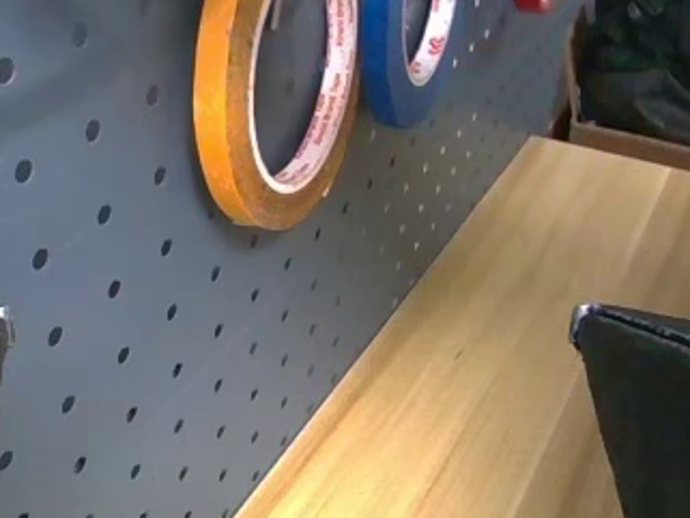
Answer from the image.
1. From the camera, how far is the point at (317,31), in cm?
27.9 cm
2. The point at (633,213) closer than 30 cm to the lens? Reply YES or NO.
NO
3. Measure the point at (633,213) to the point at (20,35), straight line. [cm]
47.8 cm
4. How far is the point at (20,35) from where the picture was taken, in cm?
16.7 cm
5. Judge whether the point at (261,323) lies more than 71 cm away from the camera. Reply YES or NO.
NO
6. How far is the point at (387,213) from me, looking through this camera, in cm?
40.5 cm
